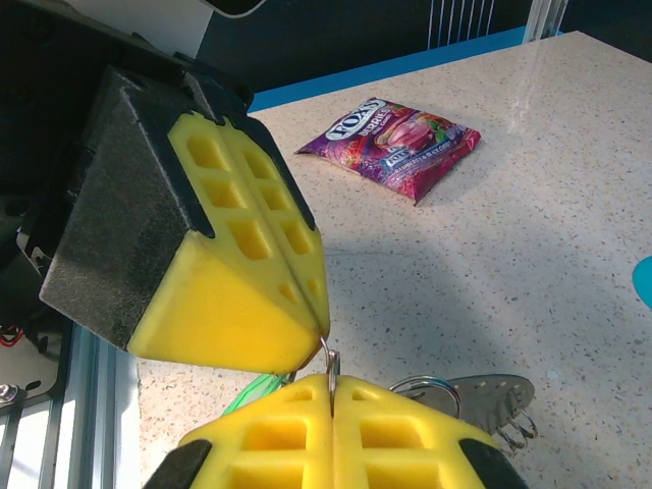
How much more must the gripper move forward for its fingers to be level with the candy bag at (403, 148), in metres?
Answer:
0.349 meters
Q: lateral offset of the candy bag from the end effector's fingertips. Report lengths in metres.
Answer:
0.076 meters to the right
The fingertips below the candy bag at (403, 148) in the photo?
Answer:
yes
